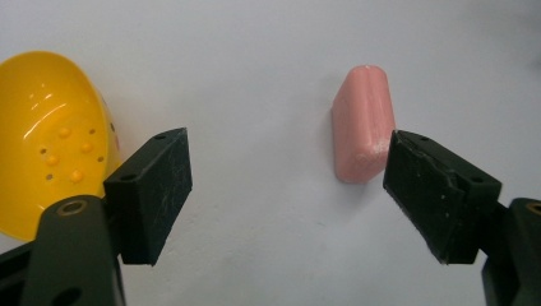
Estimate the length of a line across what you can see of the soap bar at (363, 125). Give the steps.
Physical size ≈ 8.4 cm
Edge pixels: (360, 67), (366, 181)
Size in pixels = √((366 - 360)² + (181 - 67)²) = 114 px
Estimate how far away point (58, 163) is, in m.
0.182
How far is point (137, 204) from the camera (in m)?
0.072
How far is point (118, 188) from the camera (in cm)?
7.1
